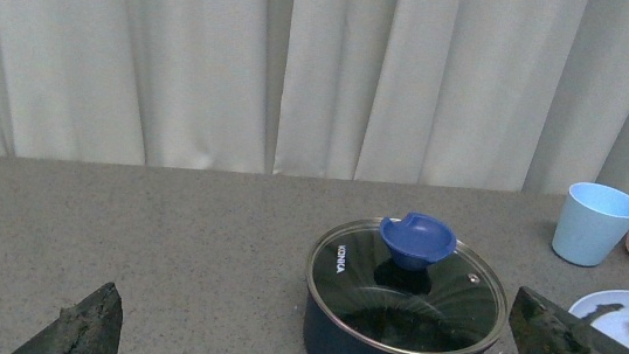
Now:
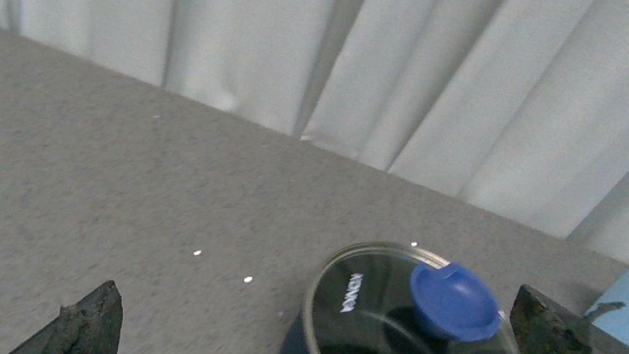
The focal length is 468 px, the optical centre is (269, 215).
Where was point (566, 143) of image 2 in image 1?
[487, 111]
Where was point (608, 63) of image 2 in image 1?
[492, 40]
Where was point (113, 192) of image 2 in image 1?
[131, 253]
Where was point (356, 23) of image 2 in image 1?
[287, 67]
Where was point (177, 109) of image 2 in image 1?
[163, 178]
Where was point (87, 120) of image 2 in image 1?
[92, 206]
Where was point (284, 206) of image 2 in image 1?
[274, 227]
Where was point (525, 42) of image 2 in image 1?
[422, 43]
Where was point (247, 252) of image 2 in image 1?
[254, 270]
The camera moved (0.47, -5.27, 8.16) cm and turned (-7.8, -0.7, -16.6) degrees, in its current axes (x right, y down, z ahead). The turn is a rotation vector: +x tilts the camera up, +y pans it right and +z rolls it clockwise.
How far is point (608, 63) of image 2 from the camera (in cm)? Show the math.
Match in image 1: (492, 40)
Lens distortion: small
Corrected for the turn = (492, 40) rotated by (7.8, 0.7, 16.6) degrees = (564, 41)
Parallax in x = 564 - 608 = -44 px
Pixels from centre = 564 - 269 = 295 px
Depth = (focal length * move right - pixels from centre * move ahead) / parallax = (468 * 0.47 - 295 * 8.16) / (-44) = (219.96 - 2407.2) / (-44) = -2187.24 / (-44) = 49.7 cm
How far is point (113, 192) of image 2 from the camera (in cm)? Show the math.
Match in image 1: (131, 253)
Lens distortion: small
Corrected for the turn = (131, 253) rotated by (7.8, 0.7, 16.6) degrees = (141, 150)
Parallax in y = 150 - 192 = -42 px
Pixels from centre = 150 - 215 = -65 px
Depth = (focal length * move down - pixels from centre * move ahead) / parallax = (468 * (-5.27) - (-65) * 8.16) / (-42) = (-2466.36 - (-530.4)) / (-42) = -1935.96 / (-42) = 46.1 cm
